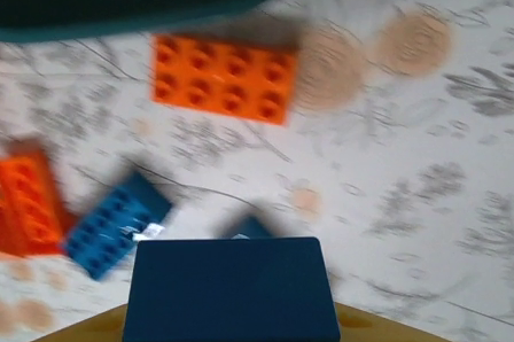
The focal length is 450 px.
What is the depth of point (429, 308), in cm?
23.3
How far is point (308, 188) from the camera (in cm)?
22.5
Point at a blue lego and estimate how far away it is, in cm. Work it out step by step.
Pixel: (232, 333)
Edge pixels: (123, 332), (339, 332)
Apparent size = 339 - 123 = 216 px
True size ≈ 3.3 cm
Depth = focal length × true size / apparent size = 450 × 3.3 / 216 = 6.9 cm
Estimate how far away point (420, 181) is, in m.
0.209
